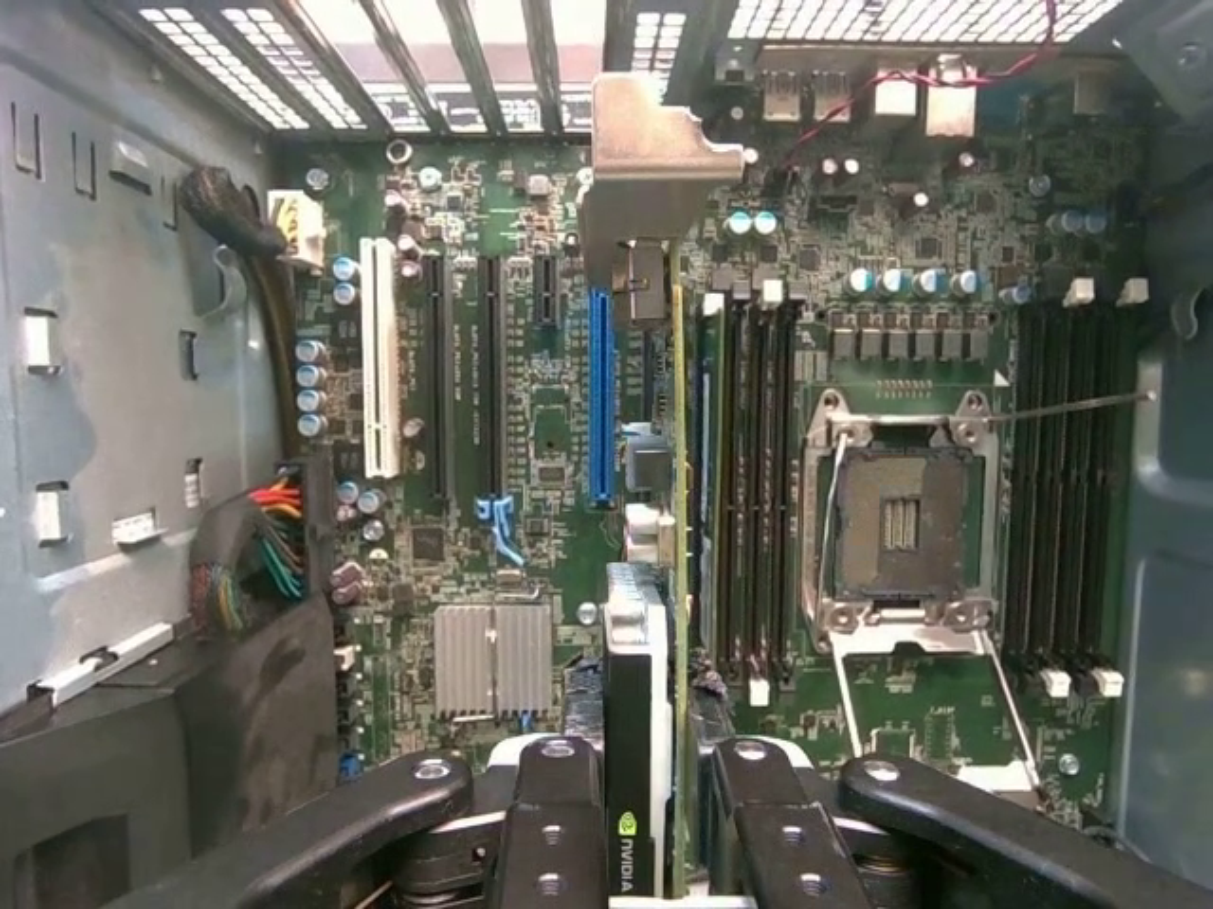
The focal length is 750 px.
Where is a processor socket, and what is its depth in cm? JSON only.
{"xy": [901, 504], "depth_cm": 28.8}
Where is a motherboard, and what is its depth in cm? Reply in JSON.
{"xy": [474, 266], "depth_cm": 27.9}
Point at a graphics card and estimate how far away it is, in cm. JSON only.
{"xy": [639, 665], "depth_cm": 12.5}
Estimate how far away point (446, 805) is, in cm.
9.2
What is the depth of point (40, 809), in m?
0.15
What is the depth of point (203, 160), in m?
0.23
